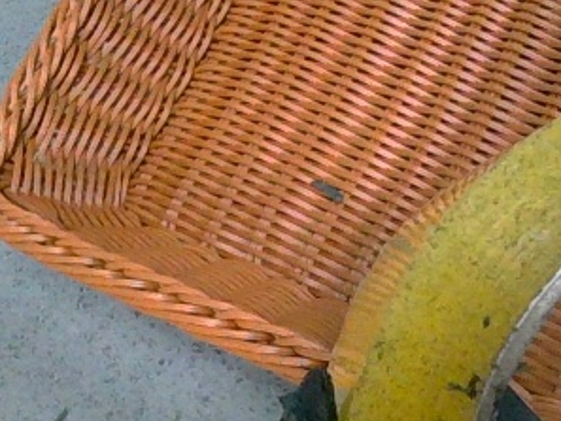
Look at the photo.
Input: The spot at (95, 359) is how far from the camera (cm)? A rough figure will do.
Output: 32 cm.
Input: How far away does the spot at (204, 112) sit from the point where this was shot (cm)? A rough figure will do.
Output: 35 cm.
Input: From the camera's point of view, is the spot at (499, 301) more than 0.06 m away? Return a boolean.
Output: True
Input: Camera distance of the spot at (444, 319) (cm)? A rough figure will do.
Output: 8 cm.
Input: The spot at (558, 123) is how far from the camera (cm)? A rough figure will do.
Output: 9 cm.
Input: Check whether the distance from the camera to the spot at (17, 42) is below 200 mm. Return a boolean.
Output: False
